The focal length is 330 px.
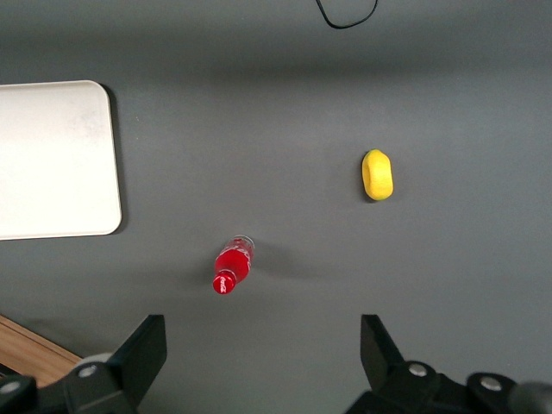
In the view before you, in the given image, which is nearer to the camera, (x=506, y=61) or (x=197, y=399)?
(x=506, y=61)

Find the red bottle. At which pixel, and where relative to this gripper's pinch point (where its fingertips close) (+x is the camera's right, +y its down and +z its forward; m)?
(233, 266), offset (-0.055, 0.028, 0.306)

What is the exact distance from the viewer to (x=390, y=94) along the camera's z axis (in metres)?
0.58

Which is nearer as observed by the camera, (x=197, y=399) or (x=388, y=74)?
(x=388, y=74)

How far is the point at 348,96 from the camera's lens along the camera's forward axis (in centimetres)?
58.0

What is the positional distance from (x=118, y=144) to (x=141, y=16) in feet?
0.73

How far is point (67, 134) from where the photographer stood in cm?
58.5

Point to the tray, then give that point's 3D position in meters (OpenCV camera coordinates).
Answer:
(53, 159), at (-0.405, -0.085, 0.590)

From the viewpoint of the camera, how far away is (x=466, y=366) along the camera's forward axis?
639mm

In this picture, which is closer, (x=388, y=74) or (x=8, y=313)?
(x=388, y=74)

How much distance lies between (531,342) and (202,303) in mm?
636

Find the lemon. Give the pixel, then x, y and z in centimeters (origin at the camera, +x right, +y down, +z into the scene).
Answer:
(376,175), at (15.7, -5.2, 54.3)

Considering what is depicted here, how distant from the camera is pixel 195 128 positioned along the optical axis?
0.59 meters

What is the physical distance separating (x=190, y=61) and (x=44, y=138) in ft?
0.96

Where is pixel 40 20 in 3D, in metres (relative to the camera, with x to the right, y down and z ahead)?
(-0.409, -0.319, 0.562)

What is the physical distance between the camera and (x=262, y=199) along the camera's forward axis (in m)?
0.60

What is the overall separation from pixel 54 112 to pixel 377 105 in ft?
1.86

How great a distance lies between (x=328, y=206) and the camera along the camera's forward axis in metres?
0.60

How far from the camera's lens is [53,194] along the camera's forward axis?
0.60 metres

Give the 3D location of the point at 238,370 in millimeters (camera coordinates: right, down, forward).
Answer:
(-80, 316, 639)
